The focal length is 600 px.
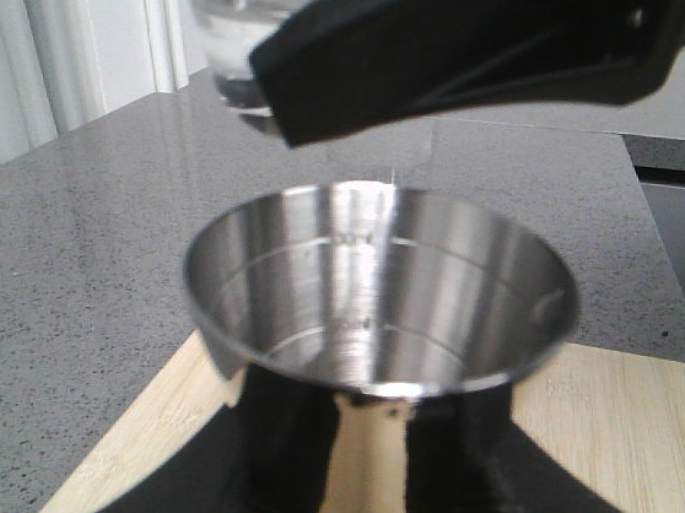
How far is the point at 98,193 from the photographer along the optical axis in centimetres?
57.0

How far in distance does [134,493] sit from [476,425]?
0.04 meters

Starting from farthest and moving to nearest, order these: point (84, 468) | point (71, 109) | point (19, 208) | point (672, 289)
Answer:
point (71, 109) → point (19, 208) → point (672, 289) → point (84, 468)

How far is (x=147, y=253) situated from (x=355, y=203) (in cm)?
38.3

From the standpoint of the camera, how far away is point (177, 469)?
76mm

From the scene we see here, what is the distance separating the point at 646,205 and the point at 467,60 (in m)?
0.52

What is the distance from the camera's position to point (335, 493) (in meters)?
0.08

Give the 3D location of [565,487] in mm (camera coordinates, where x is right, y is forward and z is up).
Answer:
(26, 73, -27)

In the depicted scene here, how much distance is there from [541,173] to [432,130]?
0.17 metres

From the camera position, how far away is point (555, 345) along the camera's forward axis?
8.6 centimetres

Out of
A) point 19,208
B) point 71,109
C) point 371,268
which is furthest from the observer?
point 71,109

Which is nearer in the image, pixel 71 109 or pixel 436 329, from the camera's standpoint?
pixel 436 329

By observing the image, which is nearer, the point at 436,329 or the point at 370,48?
the point at 370,48

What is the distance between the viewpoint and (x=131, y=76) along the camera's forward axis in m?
0.82

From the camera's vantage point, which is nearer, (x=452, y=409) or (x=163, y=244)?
(x=452, y=409)

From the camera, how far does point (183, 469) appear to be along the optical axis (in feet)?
0.25

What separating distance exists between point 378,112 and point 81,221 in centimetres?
47.4

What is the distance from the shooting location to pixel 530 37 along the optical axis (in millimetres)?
105

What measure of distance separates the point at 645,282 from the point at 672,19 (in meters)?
0.39

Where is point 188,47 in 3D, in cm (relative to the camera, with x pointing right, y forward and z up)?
(-23.9, 93.5, 32.5)

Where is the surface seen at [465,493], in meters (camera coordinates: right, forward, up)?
(0.016, 0.080, -0.031)

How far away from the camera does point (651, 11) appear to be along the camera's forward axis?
0.10 m

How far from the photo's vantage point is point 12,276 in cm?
44.4
